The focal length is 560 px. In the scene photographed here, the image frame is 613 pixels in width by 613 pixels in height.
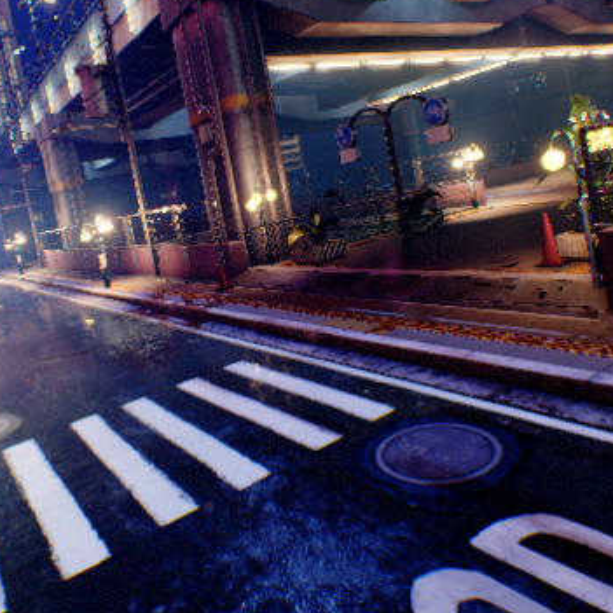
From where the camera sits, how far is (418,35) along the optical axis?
20500mm

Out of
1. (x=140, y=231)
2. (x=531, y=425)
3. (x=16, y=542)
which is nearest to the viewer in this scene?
(x=16, y=542)

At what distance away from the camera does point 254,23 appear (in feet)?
49.6

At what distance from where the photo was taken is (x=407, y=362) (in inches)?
285

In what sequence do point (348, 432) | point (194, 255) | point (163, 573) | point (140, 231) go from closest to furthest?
point (163, 573) → point (348, 432) → point (194, 255) → point (140, 231)

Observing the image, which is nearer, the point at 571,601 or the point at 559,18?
the point at 571,601

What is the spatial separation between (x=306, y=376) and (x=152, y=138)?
32.2 metres

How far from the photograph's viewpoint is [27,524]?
4981mm

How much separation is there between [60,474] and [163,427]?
1.19 m

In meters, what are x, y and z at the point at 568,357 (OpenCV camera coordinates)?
(2.64, 0.46, 6.04)

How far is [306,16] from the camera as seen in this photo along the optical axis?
52.0 feet

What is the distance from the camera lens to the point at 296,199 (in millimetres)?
51760

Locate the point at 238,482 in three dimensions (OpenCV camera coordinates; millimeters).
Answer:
(-615, 1484, 5097)

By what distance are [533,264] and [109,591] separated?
320 inches

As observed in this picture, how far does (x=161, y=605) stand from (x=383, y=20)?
18.3 metres

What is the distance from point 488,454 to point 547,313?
3328mm

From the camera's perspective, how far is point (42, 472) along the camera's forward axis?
5943mm

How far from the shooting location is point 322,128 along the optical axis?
45.4 meters

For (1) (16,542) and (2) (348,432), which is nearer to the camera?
(1) (16,542)

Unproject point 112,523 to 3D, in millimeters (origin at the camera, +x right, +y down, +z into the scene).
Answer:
(-1612, 1735, 4796)

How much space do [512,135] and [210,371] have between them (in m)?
53.5

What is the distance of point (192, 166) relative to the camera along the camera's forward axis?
66.4 meters

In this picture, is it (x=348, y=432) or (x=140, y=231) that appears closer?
(x=348, y=432)
